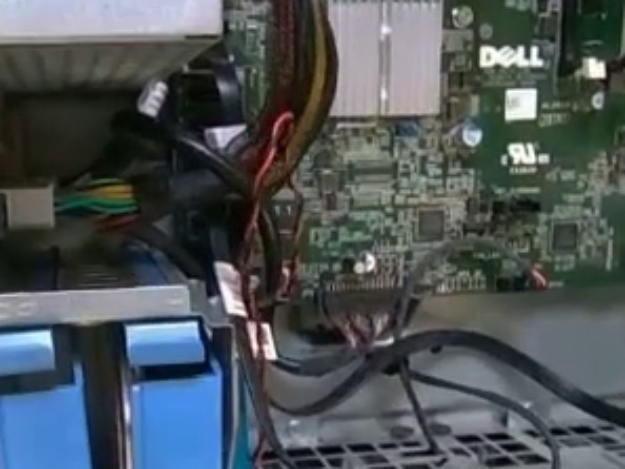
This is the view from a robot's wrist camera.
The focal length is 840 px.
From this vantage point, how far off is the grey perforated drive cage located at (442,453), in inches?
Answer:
13.2 in.
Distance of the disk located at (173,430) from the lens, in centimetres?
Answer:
The disk located at (173,430) sits about 18.1 cm away.
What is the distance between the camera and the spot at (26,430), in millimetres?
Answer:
It's about 171 mm away.
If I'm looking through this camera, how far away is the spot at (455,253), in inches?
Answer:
Roughly 13.8 in.
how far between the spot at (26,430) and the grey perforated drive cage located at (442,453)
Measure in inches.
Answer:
Close to 8.0 in.
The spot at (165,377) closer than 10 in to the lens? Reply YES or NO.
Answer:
YES
